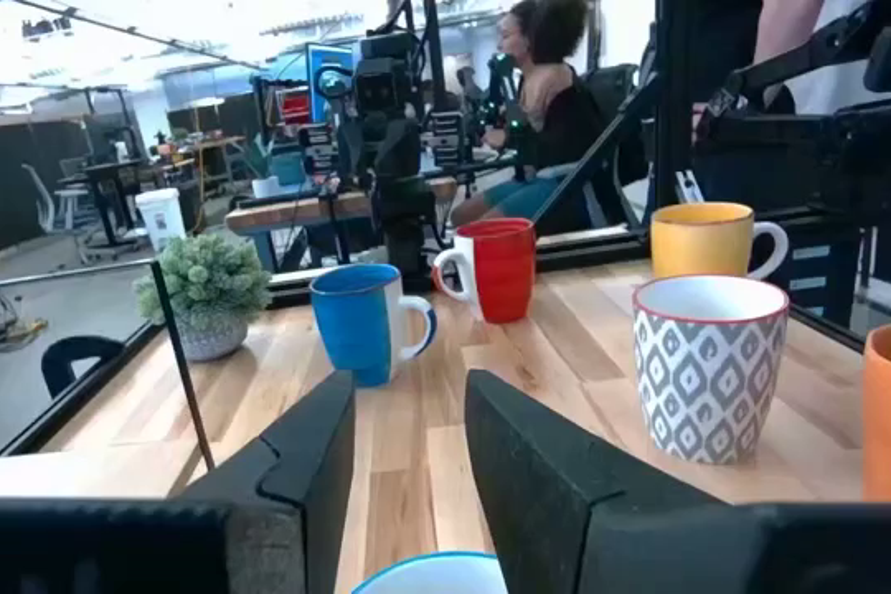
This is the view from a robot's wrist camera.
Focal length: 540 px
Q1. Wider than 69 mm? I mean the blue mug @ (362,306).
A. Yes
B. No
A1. A

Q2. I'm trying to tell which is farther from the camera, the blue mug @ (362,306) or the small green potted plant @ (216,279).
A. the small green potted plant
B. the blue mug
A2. A

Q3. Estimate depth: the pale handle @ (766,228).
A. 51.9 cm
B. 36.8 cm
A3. A

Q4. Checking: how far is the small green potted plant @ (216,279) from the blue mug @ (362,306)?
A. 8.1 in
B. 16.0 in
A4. A

